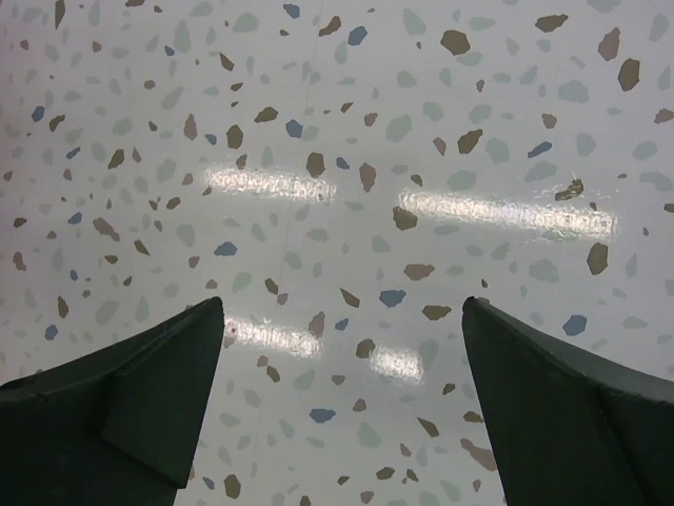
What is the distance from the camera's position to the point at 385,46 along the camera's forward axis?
29.7cm

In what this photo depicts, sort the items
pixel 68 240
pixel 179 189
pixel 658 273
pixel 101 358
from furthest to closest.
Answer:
pixel 68 240 → pixel 179 189 → pixel 658 273 → pixel 101 358

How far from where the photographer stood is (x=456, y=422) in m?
0.28

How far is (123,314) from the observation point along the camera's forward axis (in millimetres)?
346

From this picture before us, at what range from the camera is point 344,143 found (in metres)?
0.30

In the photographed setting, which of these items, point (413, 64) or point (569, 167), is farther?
point (413, 64)

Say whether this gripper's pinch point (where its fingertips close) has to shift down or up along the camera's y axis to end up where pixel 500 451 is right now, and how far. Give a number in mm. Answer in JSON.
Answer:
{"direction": "down", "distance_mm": 35}

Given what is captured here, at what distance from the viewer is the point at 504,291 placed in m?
0.28

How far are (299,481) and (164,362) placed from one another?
0.25 m

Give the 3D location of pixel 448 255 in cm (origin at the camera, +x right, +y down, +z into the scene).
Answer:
(7.1, -0.3, 28.7)

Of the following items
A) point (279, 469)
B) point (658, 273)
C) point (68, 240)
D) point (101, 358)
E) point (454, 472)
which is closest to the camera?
point (101, 358)

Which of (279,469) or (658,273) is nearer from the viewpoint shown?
(658,273)

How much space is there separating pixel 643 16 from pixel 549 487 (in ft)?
1.00

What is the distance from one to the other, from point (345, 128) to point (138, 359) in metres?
0.25

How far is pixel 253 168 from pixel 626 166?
257 millimetres

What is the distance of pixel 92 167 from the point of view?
0.35 m

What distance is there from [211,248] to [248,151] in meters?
0.08

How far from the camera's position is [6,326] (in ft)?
1.23

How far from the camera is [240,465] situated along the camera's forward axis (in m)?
0.32

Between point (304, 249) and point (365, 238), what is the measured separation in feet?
0.15

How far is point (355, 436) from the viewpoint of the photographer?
30.1 cm

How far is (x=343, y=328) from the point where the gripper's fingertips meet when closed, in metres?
0.16

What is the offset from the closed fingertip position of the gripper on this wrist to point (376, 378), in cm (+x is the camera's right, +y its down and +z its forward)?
(2.4, 6.8, 14.8)

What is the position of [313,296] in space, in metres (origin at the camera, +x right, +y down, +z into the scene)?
(-0.024, 0.028, 0.308)

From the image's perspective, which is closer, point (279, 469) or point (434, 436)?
point (434, 436)

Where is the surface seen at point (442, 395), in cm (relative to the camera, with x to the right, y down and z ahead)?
(6.8, 9.5, 28.7)

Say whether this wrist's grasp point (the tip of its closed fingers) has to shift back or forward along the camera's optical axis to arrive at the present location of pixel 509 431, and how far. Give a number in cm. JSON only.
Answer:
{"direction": "back", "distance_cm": 4.1}
